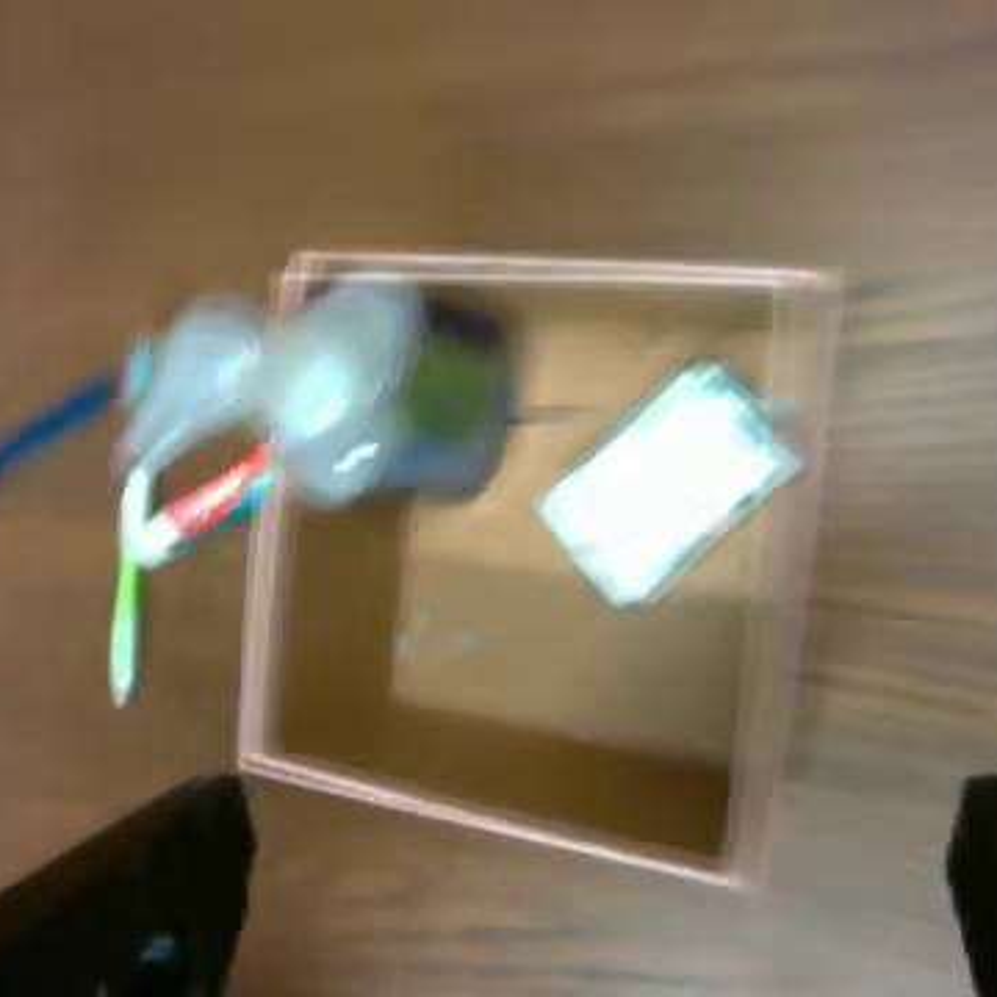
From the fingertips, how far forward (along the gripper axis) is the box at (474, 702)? 0.261 m
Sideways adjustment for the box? Left 0.053 m
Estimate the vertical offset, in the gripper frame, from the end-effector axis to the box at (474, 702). Down 0.184 m
